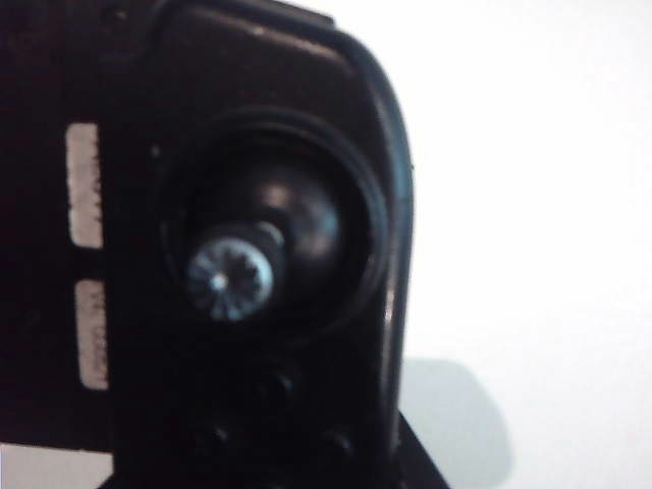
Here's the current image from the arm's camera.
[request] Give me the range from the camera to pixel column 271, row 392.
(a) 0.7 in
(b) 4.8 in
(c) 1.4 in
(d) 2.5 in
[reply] (d) 2.5 in
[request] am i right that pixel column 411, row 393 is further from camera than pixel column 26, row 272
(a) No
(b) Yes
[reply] (b) Yes
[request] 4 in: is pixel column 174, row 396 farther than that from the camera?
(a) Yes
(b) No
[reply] (b) No
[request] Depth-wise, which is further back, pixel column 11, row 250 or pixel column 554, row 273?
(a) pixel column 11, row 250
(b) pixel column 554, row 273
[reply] (b) pixel column 554, row 273
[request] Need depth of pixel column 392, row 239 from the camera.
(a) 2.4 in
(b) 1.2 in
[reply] (a) 2.4 in
